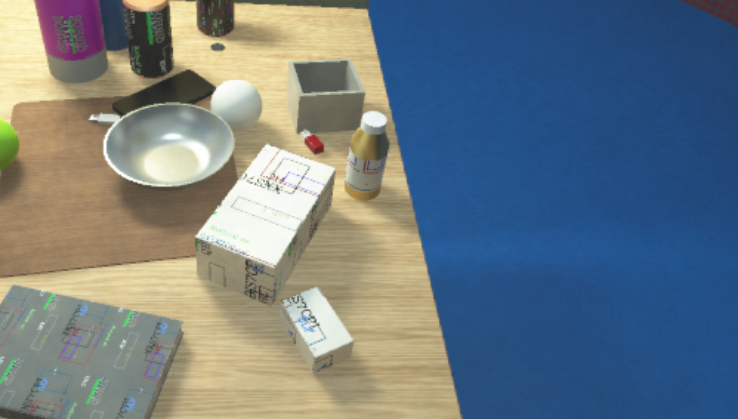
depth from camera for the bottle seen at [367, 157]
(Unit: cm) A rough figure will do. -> 82 cm
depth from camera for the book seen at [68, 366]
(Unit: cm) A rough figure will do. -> 63 cm
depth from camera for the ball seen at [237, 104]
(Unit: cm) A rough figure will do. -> 88 cm
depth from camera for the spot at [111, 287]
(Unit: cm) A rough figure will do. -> 72 cm
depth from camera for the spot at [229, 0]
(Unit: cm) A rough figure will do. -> 106 cm
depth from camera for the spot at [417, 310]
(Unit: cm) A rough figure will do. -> 77 cm
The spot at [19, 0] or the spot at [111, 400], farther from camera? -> the spot at [19, 0]
